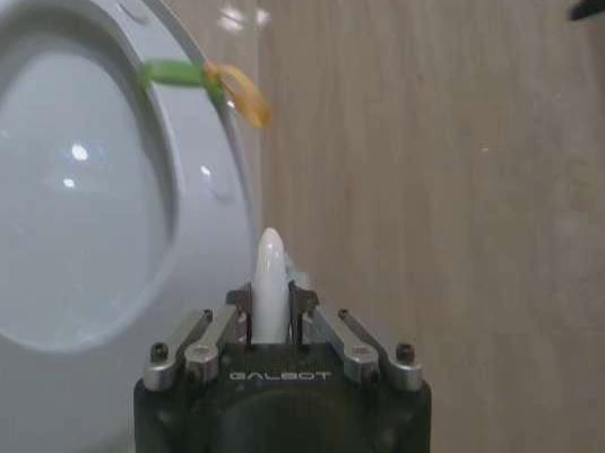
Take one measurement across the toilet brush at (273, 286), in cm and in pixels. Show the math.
Real size ≈ 2.0 cm
Opposite edges: (251, 286), (288, 286)
Size in the image = 288 - 251 = 37 px
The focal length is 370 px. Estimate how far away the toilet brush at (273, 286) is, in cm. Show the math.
Depth = focal length × real size / size in the image = 370 × 2.0 / 37 = 20.0 cm
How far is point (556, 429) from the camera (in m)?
0.411
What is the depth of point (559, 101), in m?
0.443
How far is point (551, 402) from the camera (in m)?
0.417
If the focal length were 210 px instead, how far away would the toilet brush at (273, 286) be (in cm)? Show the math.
Depth = focal length × real size / size in the image = 210 × 2.0 / 37 = 11.4 cm
